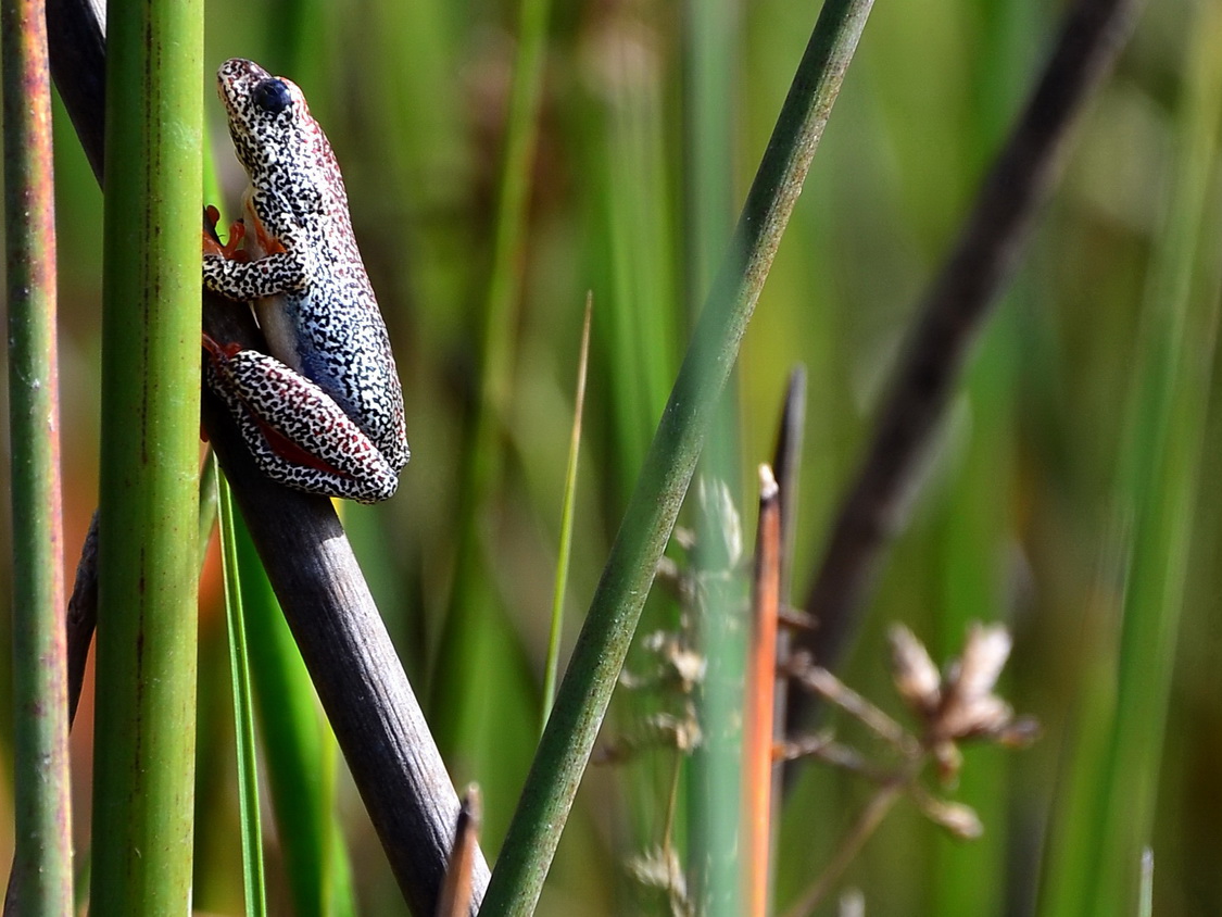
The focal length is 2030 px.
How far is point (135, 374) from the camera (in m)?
0.080
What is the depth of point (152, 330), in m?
0.080
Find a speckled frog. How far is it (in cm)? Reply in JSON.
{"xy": [301, 306], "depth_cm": 12.9}
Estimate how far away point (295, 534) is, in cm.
8.7
